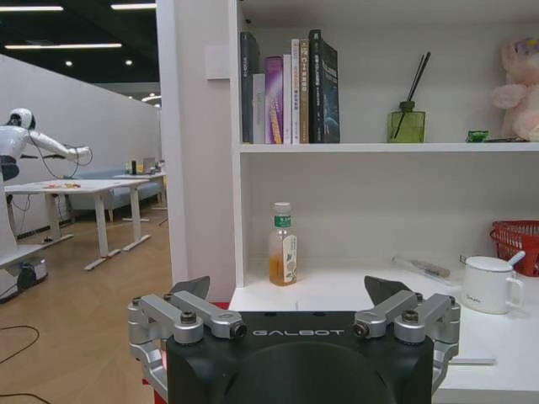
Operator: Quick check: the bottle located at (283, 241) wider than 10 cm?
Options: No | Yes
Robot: No
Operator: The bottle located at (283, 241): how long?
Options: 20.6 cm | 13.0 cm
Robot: 20.6 cm
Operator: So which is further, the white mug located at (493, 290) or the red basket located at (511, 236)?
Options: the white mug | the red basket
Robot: the red basket
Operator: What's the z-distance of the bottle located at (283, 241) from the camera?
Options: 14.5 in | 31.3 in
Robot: 31.3 in
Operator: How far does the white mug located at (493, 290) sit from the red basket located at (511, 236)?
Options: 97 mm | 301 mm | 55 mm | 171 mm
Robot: 301 mm
